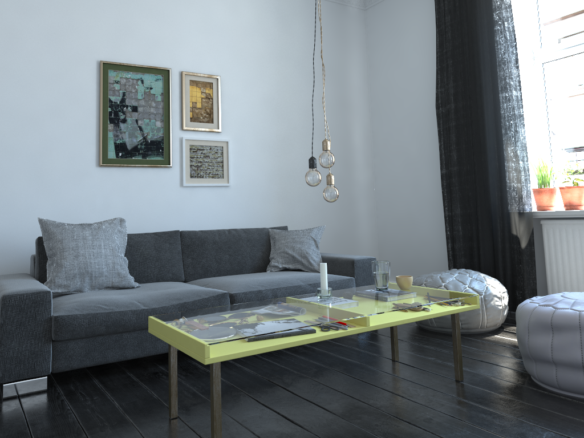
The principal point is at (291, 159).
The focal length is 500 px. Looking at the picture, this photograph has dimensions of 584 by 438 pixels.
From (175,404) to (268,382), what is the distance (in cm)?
54

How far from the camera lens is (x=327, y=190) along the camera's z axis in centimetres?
229

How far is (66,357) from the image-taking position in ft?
8.12

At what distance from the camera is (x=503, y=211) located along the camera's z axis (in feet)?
12.6

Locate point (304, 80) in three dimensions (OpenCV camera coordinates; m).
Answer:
(0.12, -0.77, 4.90)

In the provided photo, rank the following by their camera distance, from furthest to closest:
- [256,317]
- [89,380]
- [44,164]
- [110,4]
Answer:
[256,317] → [110,4] → [44,164] → [89,380]

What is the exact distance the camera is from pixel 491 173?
390cm

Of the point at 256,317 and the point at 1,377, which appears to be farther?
the point at 256,317

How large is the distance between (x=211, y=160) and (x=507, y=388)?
2794 millimetres

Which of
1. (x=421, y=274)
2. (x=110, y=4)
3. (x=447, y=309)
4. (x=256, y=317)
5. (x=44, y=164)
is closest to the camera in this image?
(x=447, y=309)

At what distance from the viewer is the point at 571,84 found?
13.3ft

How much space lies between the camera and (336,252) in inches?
192

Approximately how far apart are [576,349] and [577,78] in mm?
2622

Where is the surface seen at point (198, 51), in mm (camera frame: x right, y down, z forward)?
(-806, -923, 4313)

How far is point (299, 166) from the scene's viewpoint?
4.75 metres

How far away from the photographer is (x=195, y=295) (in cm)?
290

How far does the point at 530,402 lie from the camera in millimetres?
2092

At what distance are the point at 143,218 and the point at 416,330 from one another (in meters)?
2.18

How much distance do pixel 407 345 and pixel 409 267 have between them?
1.81 m

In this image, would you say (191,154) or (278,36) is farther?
(278,36)

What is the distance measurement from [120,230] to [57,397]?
1.16 m

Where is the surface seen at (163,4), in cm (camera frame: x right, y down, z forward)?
(-107, -129, 419)

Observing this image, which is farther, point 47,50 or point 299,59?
point 299,59
